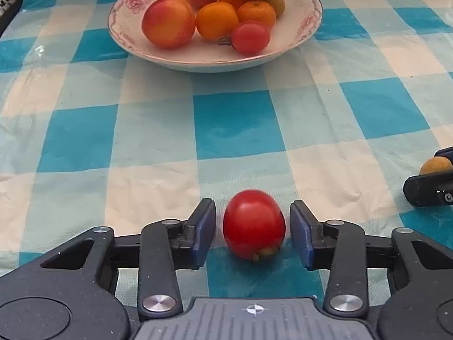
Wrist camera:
Q: In this wrist photo, which way must the flowered bowl seen at [309, 19] be shifted sideways to sit at the horizontal centre?
a) right b) left
A: b
Q: In the frame, which way do you look from the flowered bowl seen at [309, 19] to find the red tomato seen at [254, 224]: down or up?
a) down b) up
A: a
Q: To end up at the flowered bowl seen at [309, 19], does the red tomato seen at [254, 224] have to move farther from the camera or closer to it?
a) farther b) closer
A: a
Q: Does the red tomato seen at [254, 224] measure narrower than 1 centimeter?
a) No b) Yes
A: a
